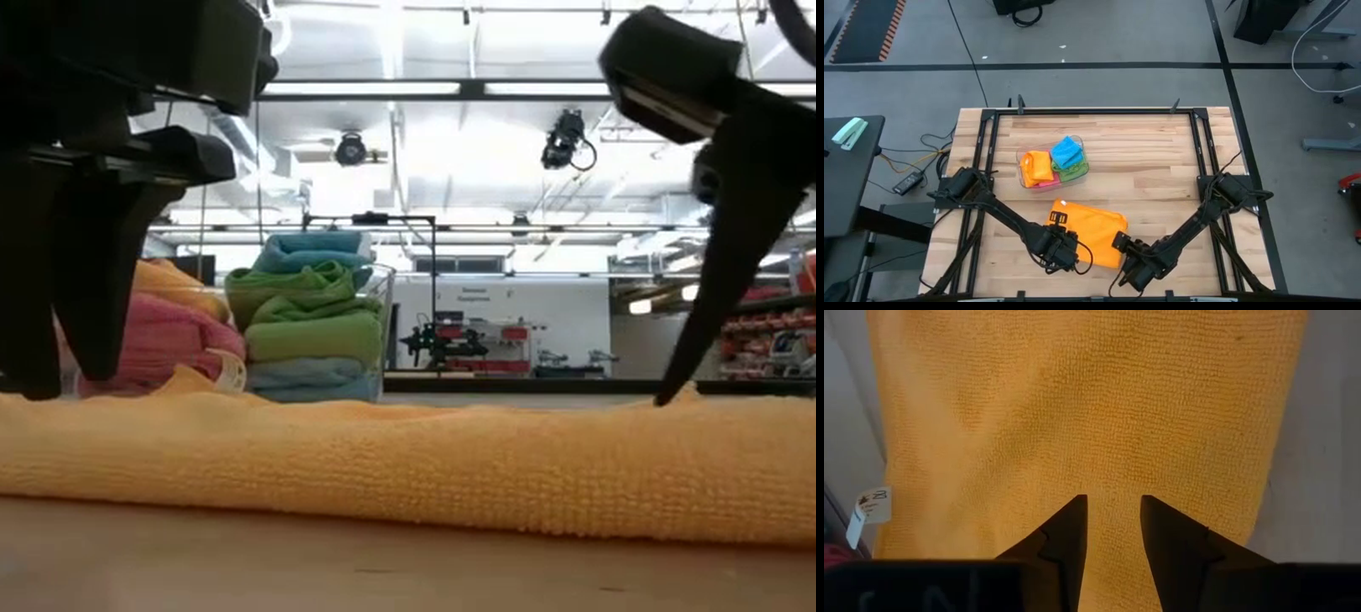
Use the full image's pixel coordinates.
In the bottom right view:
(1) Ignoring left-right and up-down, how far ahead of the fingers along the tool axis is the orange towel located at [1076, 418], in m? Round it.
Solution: Still 0.03 meters.
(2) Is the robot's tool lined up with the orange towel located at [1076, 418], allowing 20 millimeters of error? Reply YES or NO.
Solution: NO
